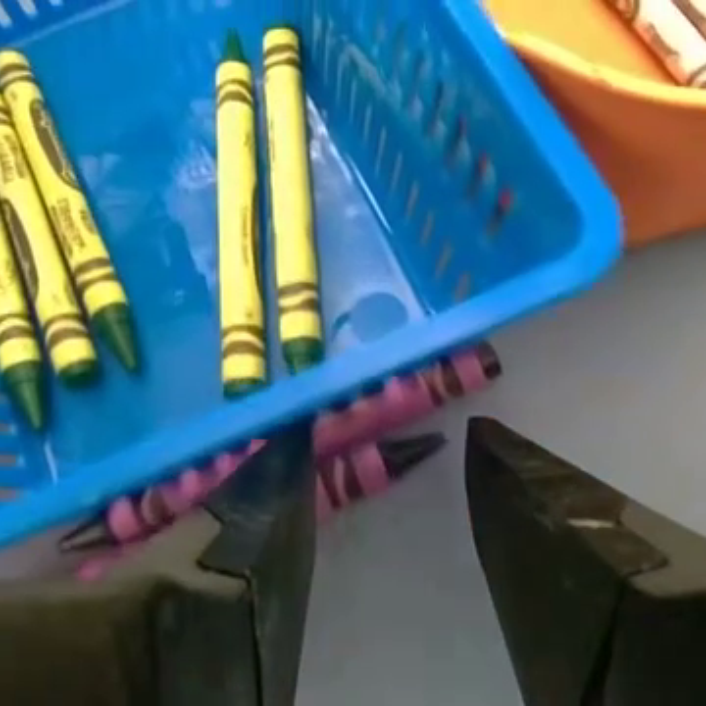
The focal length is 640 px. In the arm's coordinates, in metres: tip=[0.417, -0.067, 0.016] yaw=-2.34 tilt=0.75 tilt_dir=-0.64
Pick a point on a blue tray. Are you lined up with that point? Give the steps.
Blue tray: pixel (165, 255)
Spot straight below the gripper: (390, 463)
Gap right in the picture ≈ -0.049 m
Gap up in the picture ≈ 0.050 m
Picture right, in the arm's axes = (cos(yaw), sin(yaw)) = (cos(-2.34), sin(-2.34)) = (-0.696, -0.718)
Picture up, in the arm's axes = (-sin(yaw), cos(yaw)) = (0.718, -0.696)
Move = gap right × picture right + gap up × picture up = -0.049 × (-0.696, -0.718) + 0.050 × (0.718, -0.696) = (0.070, 0.000) m
New position = tip + move = (0.417, -0.067) + (0.070, 0.000) = (0.487, -0.067) m
Distance to move = √(0.070² + 0.000²) = 0.070 m
Lined up (within 0.02 m)? 0.070 ≥ 0.02, so no
